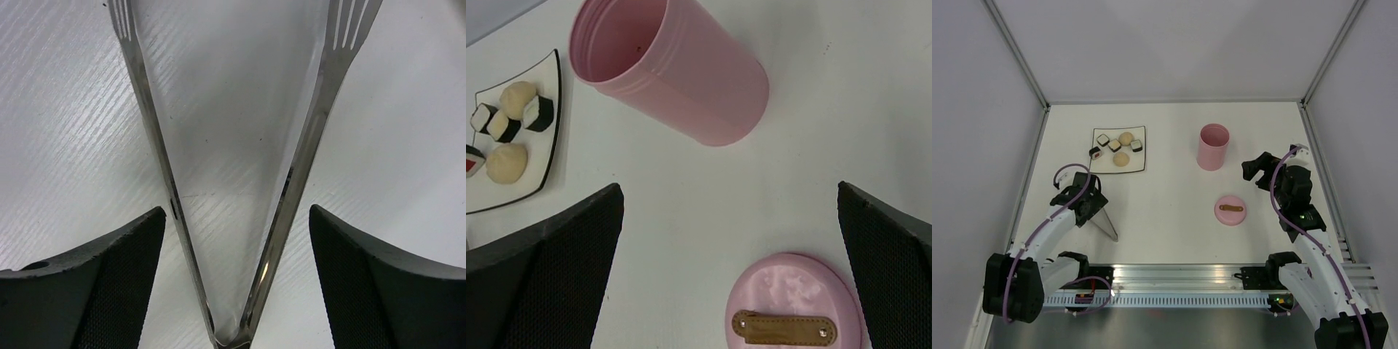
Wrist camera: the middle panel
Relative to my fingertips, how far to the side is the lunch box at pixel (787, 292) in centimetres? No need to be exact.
Right: 4 centimeters.

